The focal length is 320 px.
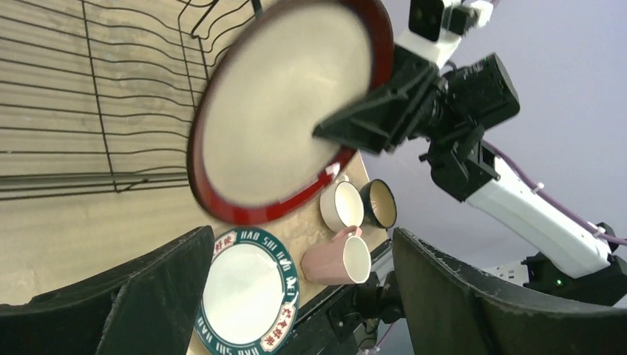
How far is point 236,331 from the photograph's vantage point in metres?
0.465

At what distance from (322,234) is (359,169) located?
26.3cm

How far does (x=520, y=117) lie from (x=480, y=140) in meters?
0.397

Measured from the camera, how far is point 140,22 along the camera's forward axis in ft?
1.627

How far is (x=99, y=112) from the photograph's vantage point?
415 millimetres

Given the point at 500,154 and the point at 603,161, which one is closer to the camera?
the point at 500,154

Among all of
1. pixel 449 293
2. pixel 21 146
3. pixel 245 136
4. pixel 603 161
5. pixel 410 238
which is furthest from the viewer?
pixel 603 161

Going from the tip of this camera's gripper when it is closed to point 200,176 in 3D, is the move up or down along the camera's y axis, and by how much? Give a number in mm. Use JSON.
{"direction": "up", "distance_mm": 26}

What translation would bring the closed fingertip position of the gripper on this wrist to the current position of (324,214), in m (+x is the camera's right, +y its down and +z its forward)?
(0.022, 0.049, 0.526)

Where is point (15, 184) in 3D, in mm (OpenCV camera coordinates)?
(-319, 6, 333)

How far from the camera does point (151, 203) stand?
1.420 feet

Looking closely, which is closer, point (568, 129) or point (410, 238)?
point (410, 238)

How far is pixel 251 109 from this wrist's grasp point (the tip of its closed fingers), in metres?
0.109

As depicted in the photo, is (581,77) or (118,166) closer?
(118,166)

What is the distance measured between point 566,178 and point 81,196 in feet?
2.820

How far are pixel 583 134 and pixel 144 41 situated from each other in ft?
2.737

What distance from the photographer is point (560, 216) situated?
0.400 meters

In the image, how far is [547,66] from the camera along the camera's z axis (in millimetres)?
658

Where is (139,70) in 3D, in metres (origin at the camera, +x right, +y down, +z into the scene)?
(-0.266, -0.162, 0.472)

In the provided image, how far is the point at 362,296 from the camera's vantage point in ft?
2.180

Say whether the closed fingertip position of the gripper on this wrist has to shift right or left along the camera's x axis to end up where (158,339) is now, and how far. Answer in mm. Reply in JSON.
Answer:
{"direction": "left", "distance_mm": 41}

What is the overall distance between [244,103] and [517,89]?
2.306 feet

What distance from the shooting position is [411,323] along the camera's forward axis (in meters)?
0.117

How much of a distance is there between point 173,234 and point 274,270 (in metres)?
0.182

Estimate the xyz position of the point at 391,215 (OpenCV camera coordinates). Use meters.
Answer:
(0.185, 0.091, 0.796)

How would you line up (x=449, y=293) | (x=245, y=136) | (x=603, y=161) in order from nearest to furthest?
(x=449, y=293)
(x=245, y=136)
(x=603, y=161)

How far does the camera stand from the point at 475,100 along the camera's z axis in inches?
13.37
